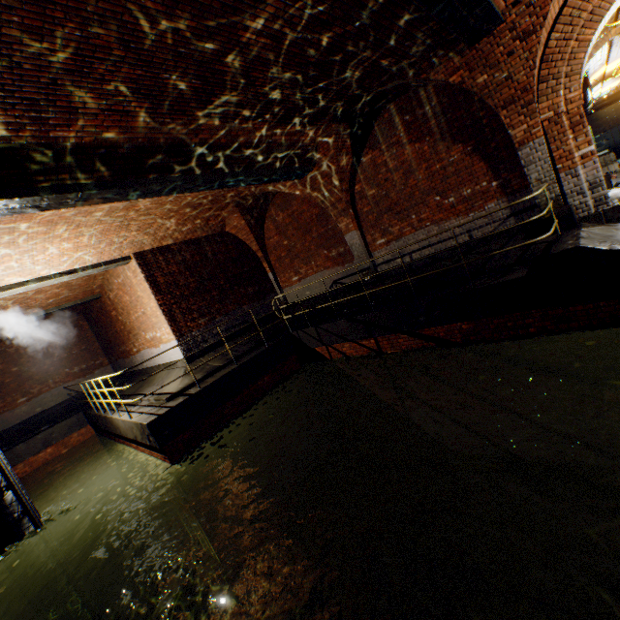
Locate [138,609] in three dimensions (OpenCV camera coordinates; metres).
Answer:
(-4.84, 8.45, 8.73)

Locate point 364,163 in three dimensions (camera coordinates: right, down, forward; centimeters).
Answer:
(162, -435, 918)

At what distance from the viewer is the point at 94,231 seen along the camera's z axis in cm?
779

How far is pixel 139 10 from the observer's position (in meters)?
3.10

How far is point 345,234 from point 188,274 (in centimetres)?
567

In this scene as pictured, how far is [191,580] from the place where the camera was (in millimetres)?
8414

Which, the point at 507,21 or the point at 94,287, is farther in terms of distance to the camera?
the point at 94,287

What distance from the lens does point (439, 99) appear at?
7.46m

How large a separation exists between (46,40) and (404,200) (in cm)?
788

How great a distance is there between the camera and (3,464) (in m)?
6.98

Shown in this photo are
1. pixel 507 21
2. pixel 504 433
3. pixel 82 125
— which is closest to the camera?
pixel 82 125

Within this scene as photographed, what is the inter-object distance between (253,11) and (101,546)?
57.5ft

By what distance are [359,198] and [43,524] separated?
11.8 metres

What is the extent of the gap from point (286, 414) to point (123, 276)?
7.51 m

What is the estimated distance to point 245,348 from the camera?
10.7 metres

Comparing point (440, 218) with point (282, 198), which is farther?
point (282, 198)

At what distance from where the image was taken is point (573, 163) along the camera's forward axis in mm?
6352

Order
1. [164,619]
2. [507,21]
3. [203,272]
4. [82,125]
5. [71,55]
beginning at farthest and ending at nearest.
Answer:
[203,272]
[164,619]
[507,21]
[82,125]
[71,55]

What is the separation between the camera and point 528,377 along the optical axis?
6402 millimetres

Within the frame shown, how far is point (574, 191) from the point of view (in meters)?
6.50

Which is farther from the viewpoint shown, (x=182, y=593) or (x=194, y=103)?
(x=182, y=593)

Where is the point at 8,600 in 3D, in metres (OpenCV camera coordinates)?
(-10.48, 10.08, 10.77)

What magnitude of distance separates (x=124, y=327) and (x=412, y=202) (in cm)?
1231
